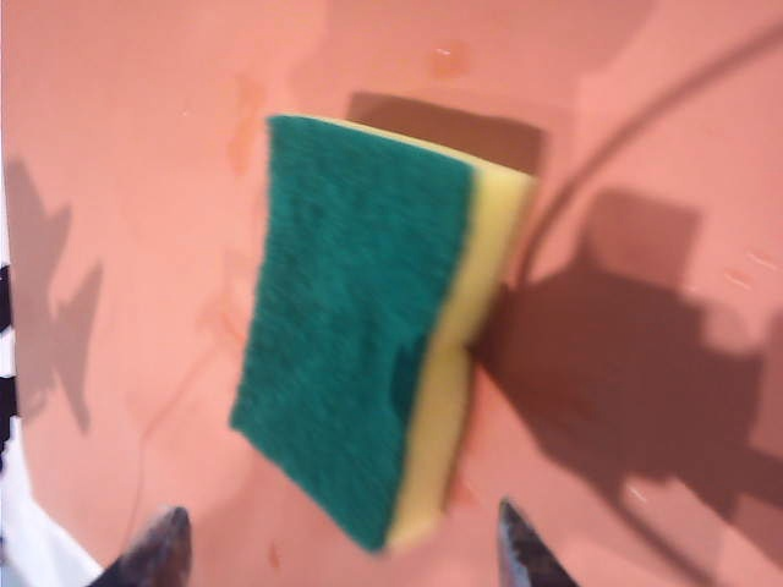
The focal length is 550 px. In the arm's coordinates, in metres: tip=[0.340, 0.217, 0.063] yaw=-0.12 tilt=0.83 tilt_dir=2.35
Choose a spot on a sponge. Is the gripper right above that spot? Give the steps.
Sponge: pixel (389, 231)
Spot straight below the gripper: (531, 424)
Gap right in the picture ≈ -0.022 m
Gap up in the picture ≈ 0.049 m
Picture right, in the arm's axes = (cos(yaw), sin(yaw)) = (cos(-0.12), sin(-0.12)) = (0.993, -0.120)
Picture up, in the arm's axes = (-sin(yaw), cos(yaw)) = (0.120, 0.993)
Move = gap right · picture right + gap up · picture up = -0.022 · (0.993, -0.120) + 0.049 · (0.120, 0.993) = (-0.016, 0.051) m
Target = tip + move = (0.340, 0.217) + (-0.016, 0.051) = (0.324, 0.268) m
Distance to move = √((-0.016)² + 0.051²) = 0.053 m
Lined up (within 0.02 m)? 0.053 ≥ 0.02, so no
